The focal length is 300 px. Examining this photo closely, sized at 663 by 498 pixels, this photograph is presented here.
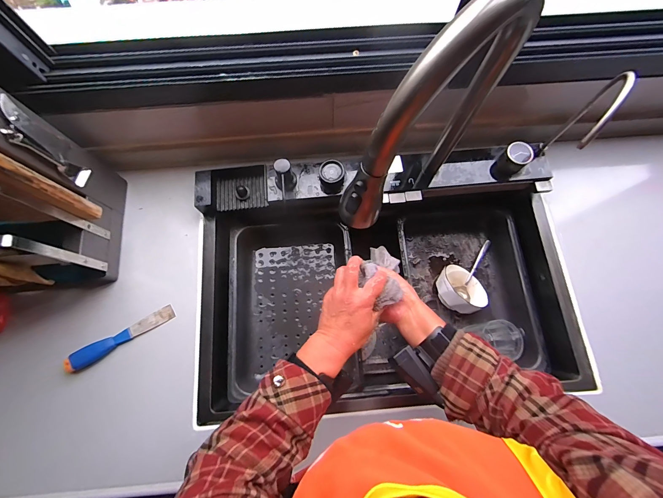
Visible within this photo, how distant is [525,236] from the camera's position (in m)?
0.628

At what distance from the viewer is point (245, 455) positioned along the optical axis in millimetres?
307

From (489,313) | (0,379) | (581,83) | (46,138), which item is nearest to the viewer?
(46,138)

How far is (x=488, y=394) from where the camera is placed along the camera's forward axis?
358mm

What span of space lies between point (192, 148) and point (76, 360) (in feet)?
1.442

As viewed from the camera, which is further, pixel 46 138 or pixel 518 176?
pixel 518 176

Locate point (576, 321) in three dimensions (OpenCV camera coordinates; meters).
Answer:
(0.440, 0.131, 0.542)

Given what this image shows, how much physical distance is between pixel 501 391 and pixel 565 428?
78 mm

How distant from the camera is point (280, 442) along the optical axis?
32.8 cm

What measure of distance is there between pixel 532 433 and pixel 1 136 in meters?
0.689

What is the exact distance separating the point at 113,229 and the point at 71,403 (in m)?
0.845

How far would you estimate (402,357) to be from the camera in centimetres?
40.9

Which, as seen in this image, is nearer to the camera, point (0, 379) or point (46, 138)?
point (46, 138)

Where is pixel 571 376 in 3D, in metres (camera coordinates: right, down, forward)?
(0.425, 0.226, 0.534)

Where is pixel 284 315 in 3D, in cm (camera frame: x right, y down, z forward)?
(-10.7, 15.1, 68.3)

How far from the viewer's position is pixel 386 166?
0.928 ft

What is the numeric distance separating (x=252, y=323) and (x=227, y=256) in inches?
6.28

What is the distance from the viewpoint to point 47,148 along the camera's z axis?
42.7 cm

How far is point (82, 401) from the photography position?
974 millimetres

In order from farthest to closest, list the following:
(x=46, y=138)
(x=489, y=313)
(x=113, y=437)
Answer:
(x=113, y=437) → (x=489, y=313) → (x=46, y=138)

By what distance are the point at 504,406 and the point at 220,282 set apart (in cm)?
49.7

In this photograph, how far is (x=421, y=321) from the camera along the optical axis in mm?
438

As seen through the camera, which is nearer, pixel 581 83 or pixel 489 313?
pixel 581 83
